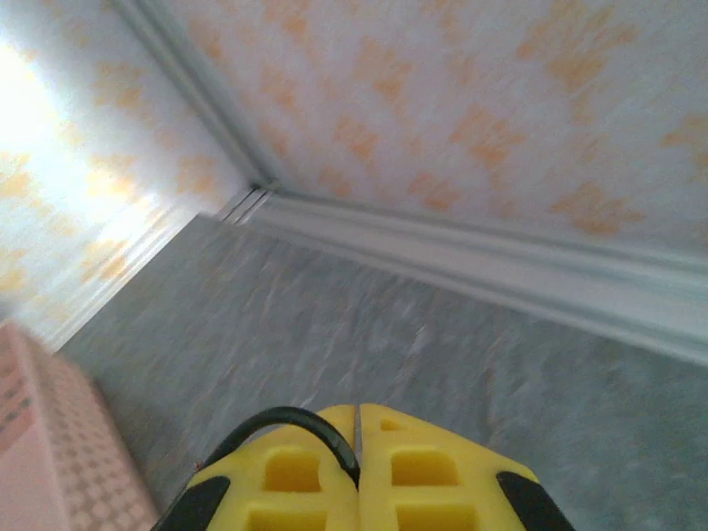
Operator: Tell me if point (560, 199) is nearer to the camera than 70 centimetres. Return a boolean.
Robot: True
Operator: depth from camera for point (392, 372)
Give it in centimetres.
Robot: Depth: 25.5 centimetres.
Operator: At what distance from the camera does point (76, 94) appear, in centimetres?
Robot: I'd say 43.4 centimetres.
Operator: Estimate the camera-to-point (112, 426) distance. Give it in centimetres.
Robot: I'd estimate 32.7 centimetres.
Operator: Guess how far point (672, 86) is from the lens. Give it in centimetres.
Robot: It's 21.2 centimetres away.
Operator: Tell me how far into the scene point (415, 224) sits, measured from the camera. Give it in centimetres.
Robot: Approximately 37.4 centimetres.
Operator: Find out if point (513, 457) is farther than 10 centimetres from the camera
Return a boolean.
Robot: True
